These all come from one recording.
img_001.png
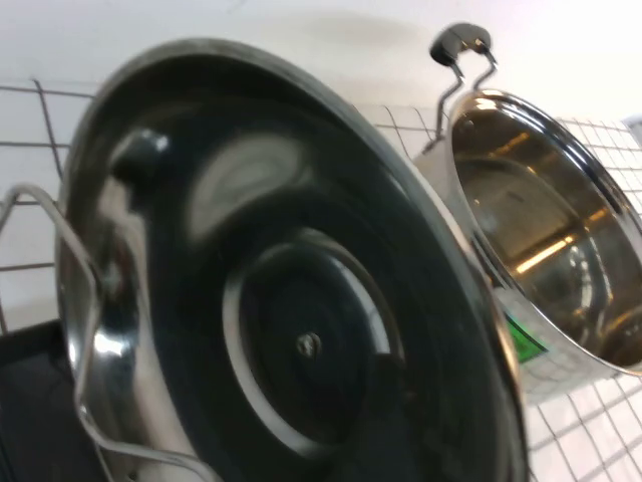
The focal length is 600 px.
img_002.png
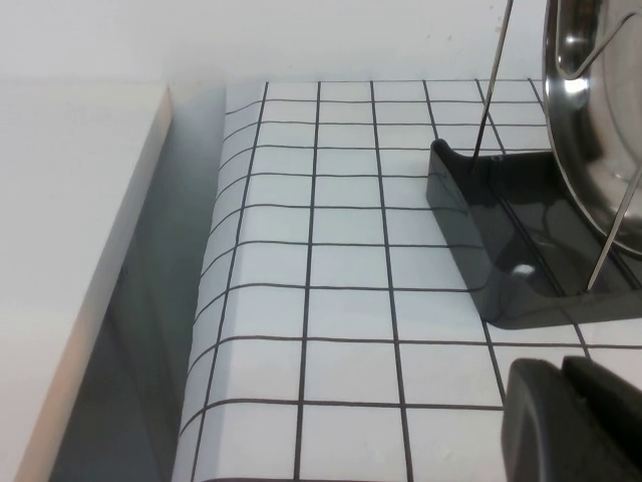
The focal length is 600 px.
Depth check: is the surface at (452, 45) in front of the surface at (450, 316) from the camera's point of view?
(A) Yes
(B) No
B
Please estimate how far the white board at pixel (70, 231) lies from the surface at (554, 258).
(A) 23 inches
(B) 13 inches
B
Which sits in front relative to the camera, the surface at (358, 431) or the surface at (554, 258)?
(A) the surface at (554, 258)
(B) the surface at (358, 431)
B
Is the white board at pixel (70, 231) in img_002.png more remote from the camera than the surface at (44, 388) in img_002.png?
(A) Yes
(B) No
A
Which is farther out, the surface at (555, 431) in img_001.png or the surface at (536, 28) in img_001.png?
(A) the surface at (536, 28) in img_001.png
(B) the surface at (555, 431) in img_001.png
A
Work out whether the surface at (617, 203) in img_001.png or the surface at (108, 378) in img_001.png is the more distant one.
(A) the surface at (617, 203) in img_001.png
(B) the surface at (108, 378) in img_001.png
A
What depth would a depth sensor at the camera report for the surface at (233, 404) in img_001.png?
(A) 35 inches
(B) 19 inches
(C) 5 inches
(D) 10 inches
D
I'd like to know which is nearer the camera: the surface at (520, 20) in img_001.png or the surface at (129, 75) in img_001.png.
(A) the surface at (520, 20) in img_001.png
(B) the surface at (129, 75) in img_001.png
B
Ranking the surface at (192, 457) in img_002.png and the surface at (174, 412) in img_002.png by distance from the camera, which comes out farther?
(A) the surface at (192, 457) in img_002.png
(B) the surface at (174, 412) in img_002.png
B
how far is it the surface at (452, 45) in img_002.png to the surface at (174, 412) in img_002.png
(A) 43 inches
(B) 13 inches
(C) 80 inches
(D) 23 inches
D
